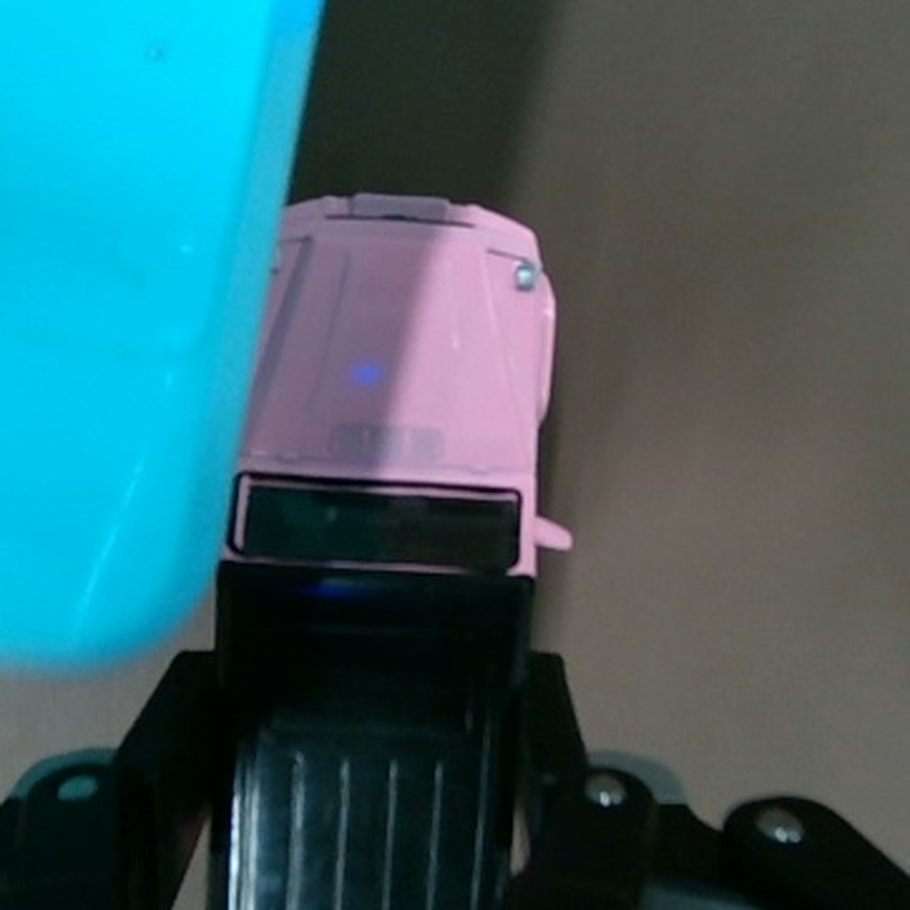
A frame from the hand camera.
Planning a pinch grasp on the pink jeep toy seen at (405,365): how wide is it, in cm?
roughly 4.3 centimetres
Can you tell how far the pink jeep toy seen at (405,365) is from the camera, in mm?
roughly 138 millimetres
